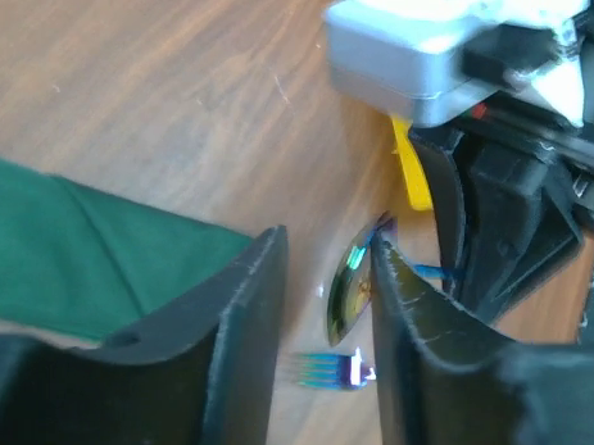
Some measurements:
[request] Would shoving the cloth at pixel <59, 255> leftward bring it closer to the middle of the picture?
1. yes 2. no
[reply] 2.
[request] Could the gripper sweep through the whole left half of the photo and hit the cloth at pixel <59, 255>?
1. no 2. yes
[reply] 2.
